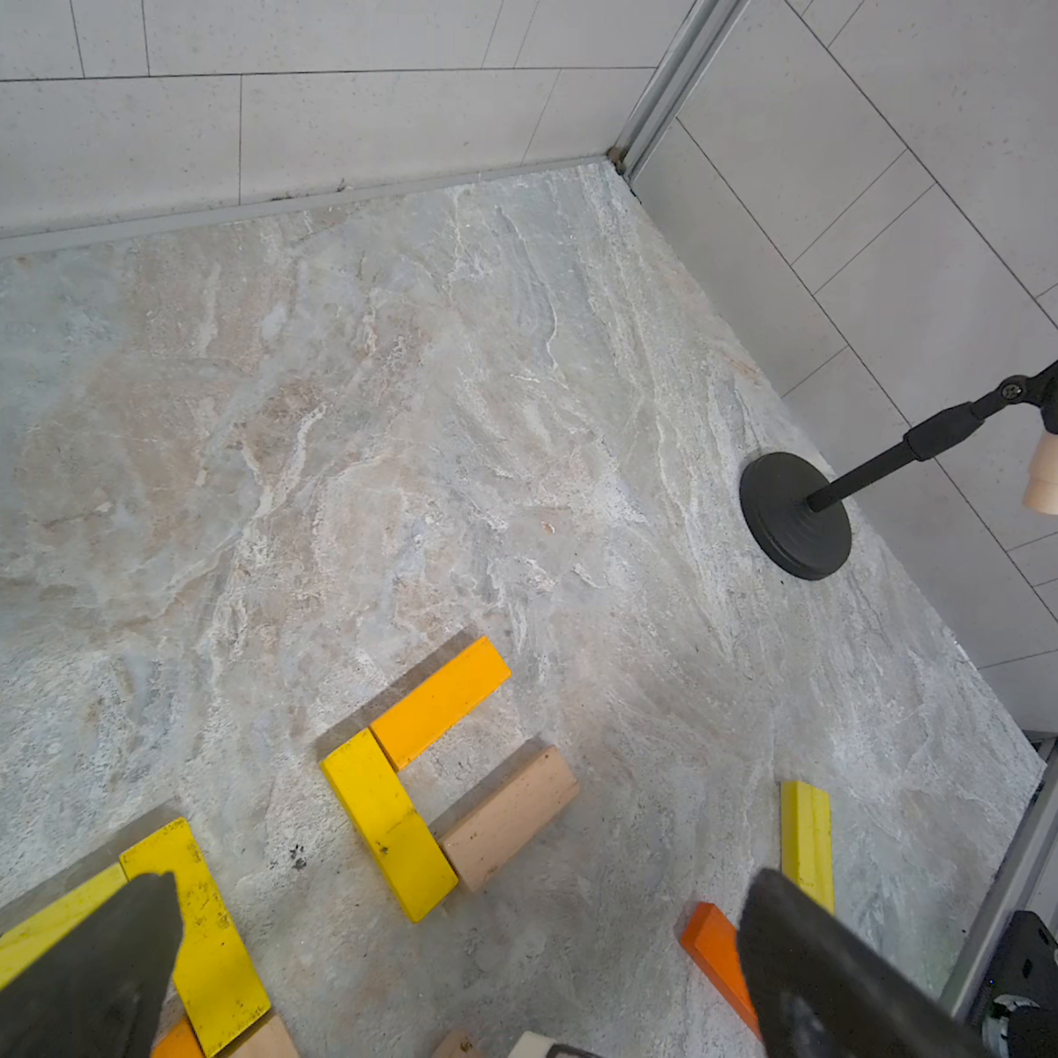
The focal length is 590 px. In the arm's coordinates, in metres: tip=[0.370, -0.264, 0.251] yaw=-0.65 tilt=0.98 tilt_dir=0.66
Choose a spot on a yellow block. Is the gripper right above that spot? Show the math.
Yellow block: at (374, 799)
Where the gripper would land: (289, 880)
Error right in the image ≈ 0.037 m
Error up in the image ≈ 0.036 m
Image right, in the arm's axes = (cos(yaw), sin(yaw)) = (cos(-0.65), sin(-0.65)) = (0.796, -0.605)
Image up, in the arm's axes = (-sin(yaw), cos(yaw)) = (0.605, 0.796)
Move = error right * image right + error up * image up = 0.037 * (0.796, -0.605) + 0.036 * (0.605, 0.796) = (0.051, 0.006) m
Target = tip + move = (0.370, -0.264) + (0.051, 0.006) = (0.421, -0.258) m
Length of the move = sqrt(0.051^2 + 0.006^2) = 0.051 m
Lined up (within 0.02 m)? 0.051 >= 0.02, so no
